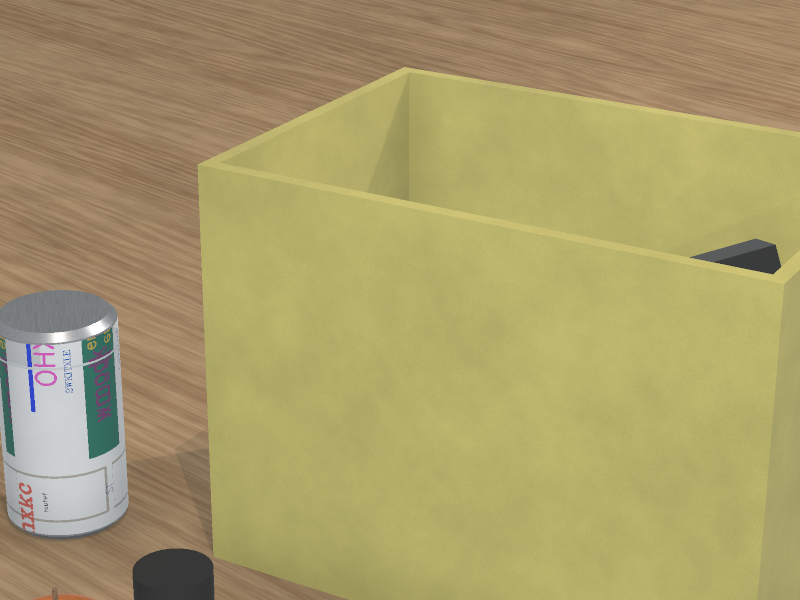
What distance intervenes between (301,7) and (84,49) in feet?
0.892

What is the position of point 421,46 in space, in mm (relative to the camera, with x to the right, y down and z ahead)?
(22, -257, 1968)

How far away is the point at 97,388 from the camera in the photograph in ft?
3.346

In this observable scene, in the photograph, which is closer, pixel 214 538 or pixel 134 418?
pixel 214 538

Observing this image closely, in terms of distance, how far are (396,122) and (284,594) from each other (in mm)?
276

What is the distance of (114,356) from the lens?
3.374ft

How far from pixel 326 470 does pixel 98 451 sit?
0.139 meters

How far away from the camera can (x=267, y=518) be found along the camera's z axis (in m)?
1.002

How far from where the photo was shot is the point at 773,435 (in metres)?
0.836

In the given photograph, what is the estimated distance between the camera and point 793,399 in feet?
2.795

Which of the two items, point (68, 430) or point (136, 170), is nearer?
point (68, 430)

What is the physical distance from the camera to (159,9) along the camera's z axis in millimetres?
2104

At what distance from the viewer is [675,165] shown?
1029mm

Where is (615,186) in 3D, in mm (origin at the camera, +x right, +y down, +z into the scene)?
(117, -62, 1052)

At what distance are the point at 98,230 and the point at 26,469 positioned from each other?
18.65 inches

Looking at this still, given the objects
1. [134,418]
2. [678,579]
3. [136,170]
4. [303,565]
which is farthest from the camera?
[136,170]

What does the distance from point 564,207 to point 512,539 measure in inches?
8.88

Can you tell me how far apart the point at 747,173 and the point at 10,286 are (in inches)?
23.24

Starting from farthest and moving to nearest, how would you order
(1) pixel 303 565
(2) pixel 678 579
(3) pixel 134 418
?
(3) pixel 134 418 > (1) pixel 303 565 > (2) pixel 678 579

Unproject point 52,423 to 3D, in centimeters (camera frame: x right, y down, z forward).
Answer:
(-18.2, 6.5, 101.6)

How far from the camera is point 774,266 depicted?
946mm

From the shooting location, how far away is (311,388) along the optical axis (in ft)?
3.140

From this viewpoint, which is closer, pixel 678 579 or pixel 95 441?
pixel 678 579
